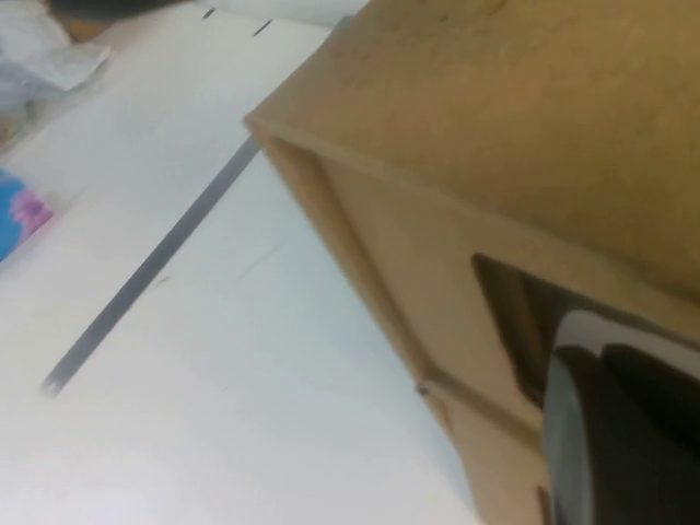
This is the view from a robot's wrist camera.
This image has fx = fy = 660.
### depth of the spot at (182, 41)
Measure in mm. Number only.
829

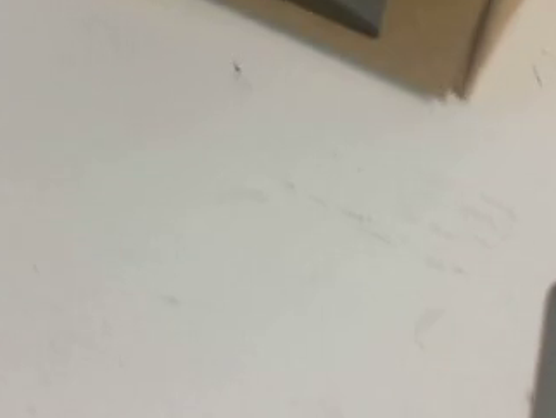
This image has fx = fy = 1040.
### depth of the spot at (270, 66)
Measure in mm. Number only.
590

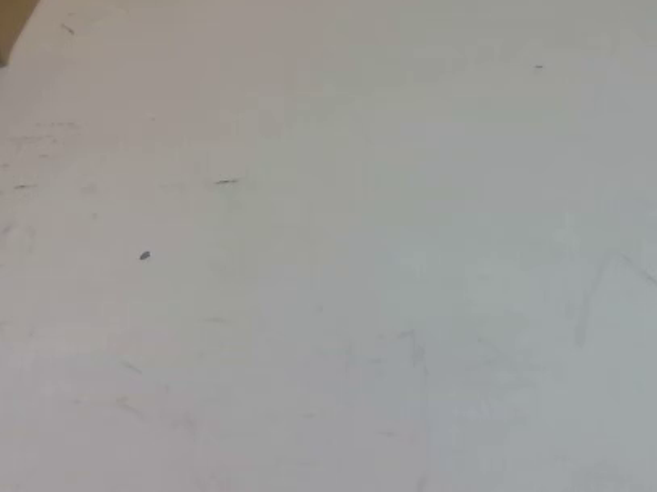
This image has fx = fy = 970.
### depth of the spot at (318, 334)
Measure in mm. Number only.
310

